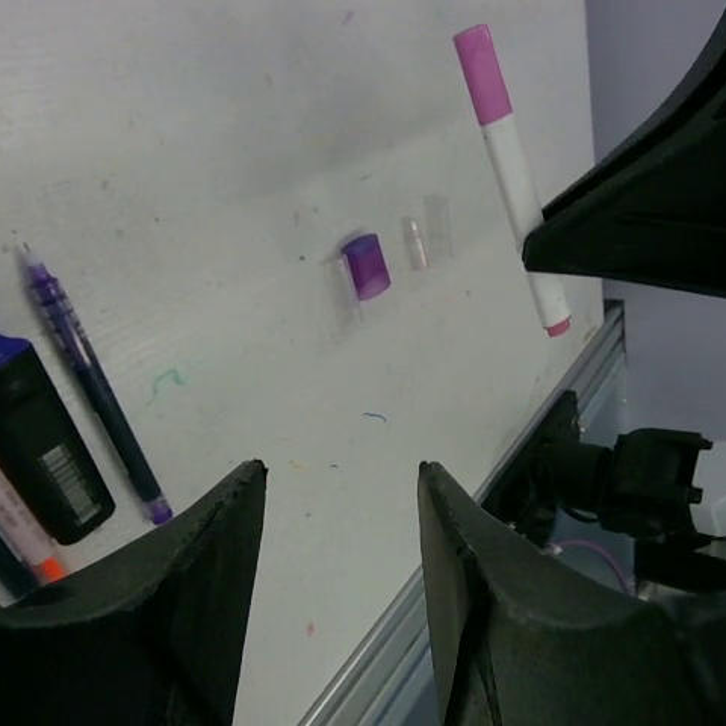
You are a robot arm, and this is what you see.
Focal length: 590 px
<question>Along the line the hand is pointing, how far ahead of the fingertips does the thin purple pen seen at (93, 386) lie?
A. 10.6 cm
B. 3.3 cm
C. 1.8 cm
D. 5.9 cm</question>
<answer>D</answer>
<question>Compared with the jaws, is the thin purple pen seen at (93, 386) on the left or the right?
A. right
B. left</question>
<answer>B</answer>
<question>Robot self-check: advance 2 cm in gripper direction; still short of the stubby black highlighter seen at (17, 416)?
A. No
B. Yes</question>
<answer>B</answer>
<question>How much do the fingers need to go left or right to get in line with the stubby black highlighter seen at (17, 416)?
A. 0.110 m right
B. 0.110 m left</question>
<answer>B</answer>
